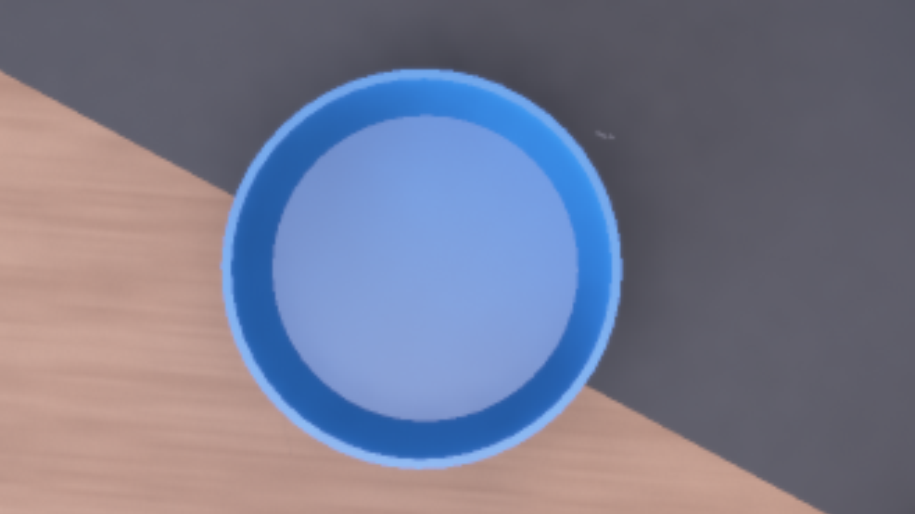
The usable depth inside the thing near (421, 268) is 1 in.
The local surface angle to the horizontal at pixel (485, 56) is 0°.
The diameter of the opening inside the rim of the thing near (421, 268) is 3 in.
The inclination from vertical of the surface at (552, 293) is 90°.
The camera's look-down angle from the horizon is 89°.
